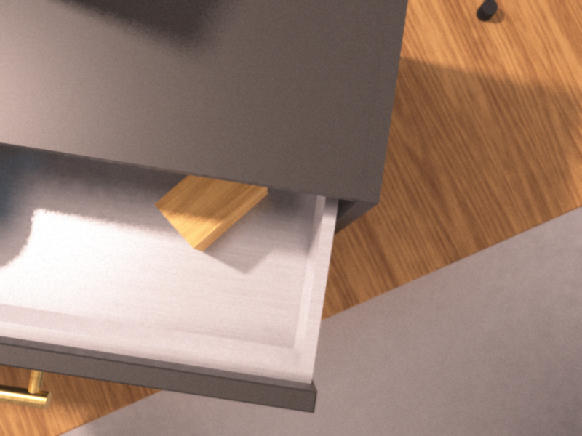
Q1. How far away does the cap @ (487, 10) sit from the point where this was shot? Roughly is fine. Reply in plain English.
A1. The depth at the cap @ (487, 10) is 689 mm.

Q2. Checking: how far is the block @ (207, 207) from my camera right now? Roughly is fine. Reply in plain English.
A2. The range from the camera to the block @ (207, 207) is 455 mm.

Q3. need distance the block @ (207, 207) to the cap @ (487, 10)
Roughly is fine. Reply in plain English.
A3. The block @ (207, 207) and the cap @ (487, 10) sit about 406 mm from each other.

Q4. How far from the camera would you say the spot at (372, 412) is? Roughly is fine. Reply in plain English.
A4. The depth at the spot at (372, 412) is 1278 mm.

Q5. depth of the spot at (17, 349)
Roughly is fine. Reply in plain English.
A5. The depth at the spot at (17, 349) is 365 mm.

Q6. Of the spot at (71, 166) and the spot at (226, 117), which lies nearer to the camera? Reply in plain English.
A6. From the camera's viewpoint, the closer of the spot at (71, 166) and the spot at (226, 117) is the spot at (226, 117).

Q7. What's the z-distance of the spot at (217, 203) from the camera? Roughly is fine. Reply in plain English.
A7. Looking through the camera, the spot at (217, 203) is about 456 mm away.

Q8. How far is the spot at (246, 236) from me, looking through this camera? Roughly is fine. Reply in plain English.
A8. The distance from the camera to the spot at (246, 236) is 512 mm.

